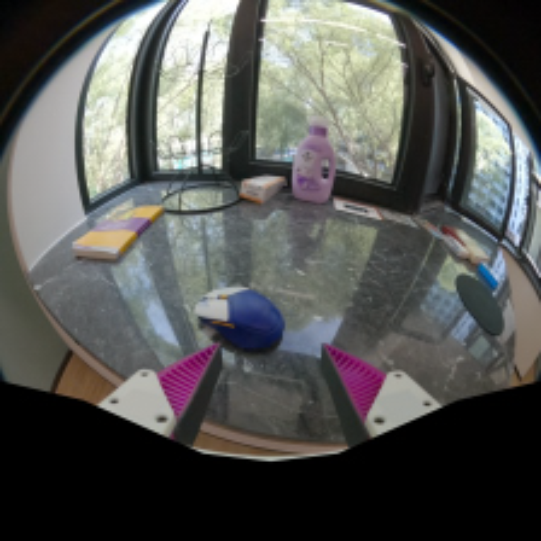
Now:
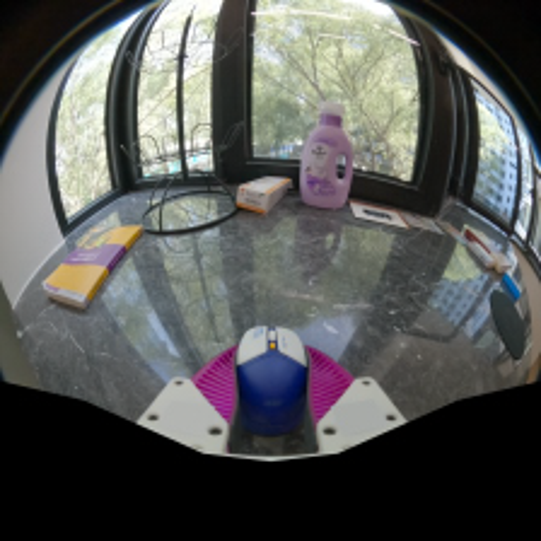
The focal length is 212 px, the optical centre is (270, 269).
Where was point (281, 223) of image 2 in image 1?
[275, 212]
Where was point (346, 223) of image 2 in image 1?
[328, 214]
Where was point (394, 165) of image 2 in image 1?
[376, 169]
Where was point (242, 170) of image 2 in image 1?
[246, 169]
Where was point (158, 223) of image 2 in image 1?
[175, 206]
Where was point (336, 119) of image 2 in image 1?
[322, 130]
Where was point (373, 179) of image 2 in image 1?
[351, 179]
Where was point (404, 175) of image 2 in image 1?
[385, 177]
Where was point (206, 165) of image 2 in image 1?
[215, 163]
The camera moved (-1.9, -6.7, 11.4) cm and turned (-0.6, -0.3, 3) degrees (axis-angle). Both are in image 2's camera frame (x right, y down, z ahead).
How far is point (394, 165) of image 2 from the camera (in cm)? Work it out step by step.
Match in image 1: (376, 169)
Lens distortion: too large to triangulate
Depth ≈ 51.9 cm
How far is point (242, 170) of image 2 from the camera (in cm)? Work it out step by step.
Match in image 1: (246, 169)
Lens distortion: too large to triangulate
Depth ≈ 58.6 cm
